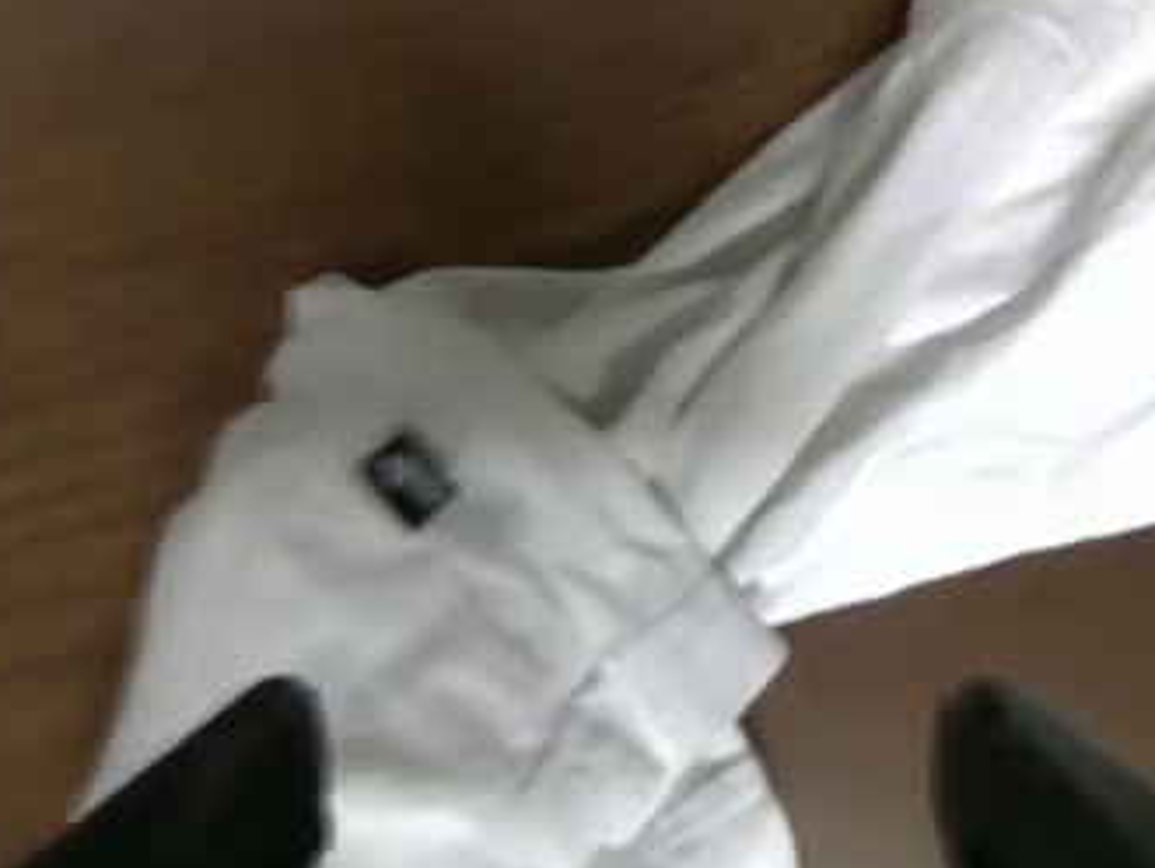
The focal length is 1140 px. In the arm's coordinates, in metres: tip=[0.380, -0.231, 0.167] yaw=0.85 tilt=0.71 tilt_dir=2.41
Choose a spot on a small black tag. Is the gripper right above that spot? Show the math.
Small black tag: at (411, 477)
Where the gripper would land: (621, 676)
Error right in the picture ≈ -0.040 m
Error up in the picture ≈ 0.035 m
Picture right, in the arm's axes = (cos(yaw), sin(yaw)) = (cos(0.85), sin(0.85)) = (0.660, 0.751)
Picture up, in the arm's axes = (-sin(yaw), cos(yaw)) = (-0.751, 0.660)
Move = error right * picture right + error up * picture up = -0.040 * (0.660, 0.751) + 0.035 * (-0.751, 0.660) = (-0.053, -0.007) m
Target = tip + move = (0.380, -0.231) + (-0.053, -0.007) = (0.327, -0.238) m
Length of the move = sqrt((-0.053)^2 + (-0.007)^2) = 0.053 m
Lined up (within 0.02 m)? 0.053 >= 0.02, so no
